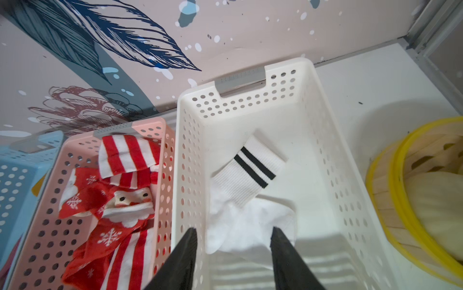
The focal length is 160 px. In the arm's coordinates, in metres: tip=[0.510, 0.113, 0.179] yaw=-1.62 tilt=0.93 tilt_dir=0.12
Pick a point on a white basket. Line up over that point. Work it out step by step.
White basket: at (283, 112)
Spot straight below the gripper: (257, 231)
Gap right in the picture ≈ 0.059 m
Gap up in the picture ≈ 0.183 m
Picture right, in the arm's axes = (cos(yaw), sin(yaw)) = (cos(-1.62), sin(-1.62)) = (-0.049, -0.999)
Picture up, in the arm's axes = (-sin(yaw), cos(yaw)) = (0.999, -0.049)
Move = gap right × picture right + gap up × picture up = 0.059 × (-0.049, -0.999) + 0.183 × (0.999, -0.049) = (0.180, -0.068) m
New position = tip + move = (0.510, 0.113) + (0.180, -0.068) = (0.690, 0.045) m
Distance to move = √(0.180² + (-0.068)²) = 0.192 m
Lined up already (within 0.02 m)? 0.192 ≥ 0.02, so no
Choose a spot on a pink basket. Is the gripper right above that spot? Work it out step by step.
Pink basket: at (55, 236)
Spot straight below the gripper: (257, 231)
Gap right in the picture ≈ -0.318 m
Gap up in the picture ≈ -0.010 m
Picture right, in the arm's axes = (cos(yaw), sin(yaw)) = (cos(-1.62), sin(-1.62)) = (-0.049, -0.999)
Picture up, in the arm's axes = (-sin(yaw), cos(yaw)) = (0.999, -0.049)
Move = gap right × picture right + gap up × picture up = -0.318 × (-0.049, -0.999) + (-0.010) × (0.999, -0.049) = (0.006, 0.318) m
New position = tip + move = (0.510, 0.113) + (0.006, 0.318) = (0.516, 0.431) m
Distance to move = √(0.006² + 0.318²) = 0.318 m
Lined up (within 0.02 m)? 0.318 ≥ 0.02, so no
